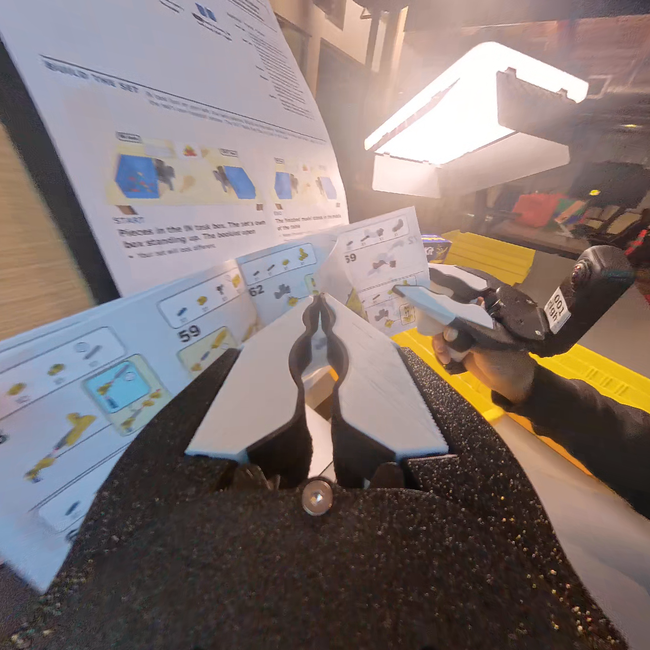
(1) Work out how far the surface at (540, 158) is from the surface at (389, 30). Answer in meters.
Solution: Close to 3.783 metres.
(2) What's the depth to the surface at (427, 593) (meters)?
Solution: Roughly 0.041 metres from the viewpoint.
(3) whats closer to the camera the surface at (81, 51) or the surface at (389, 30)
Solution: Should be the surface at (81, 51).
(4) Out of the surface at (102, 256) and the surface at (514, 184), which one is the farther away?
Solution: The surface at (514, 184) is more distant.
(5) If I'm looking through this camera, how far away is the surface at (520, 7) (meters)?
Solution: Roughly 2.238 metres.
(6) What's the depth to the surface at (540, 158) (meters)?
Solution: It's roughly 0.445 metres from the lens.
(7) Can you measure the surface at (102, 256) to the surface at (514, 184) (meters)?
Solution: That's roughly 4.354 metres.
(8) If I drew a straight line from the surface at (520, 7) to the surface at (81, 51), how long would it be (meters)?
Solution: Best guess: 3.657 metres.
